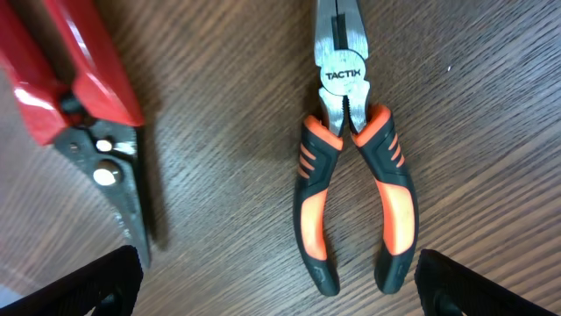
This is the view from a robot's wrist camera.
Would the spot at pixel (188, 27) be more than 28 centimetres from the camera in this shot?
nope

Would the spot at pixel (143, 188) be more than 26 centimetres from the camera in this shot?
nope

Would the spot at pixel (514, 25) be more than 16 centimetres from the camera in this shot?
nope

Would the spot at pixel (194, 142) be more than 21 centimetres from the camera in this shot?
nope

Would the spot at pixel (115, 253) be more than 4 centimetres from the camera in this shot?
yep

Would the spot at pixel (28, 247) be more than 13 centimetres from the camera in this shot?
yep

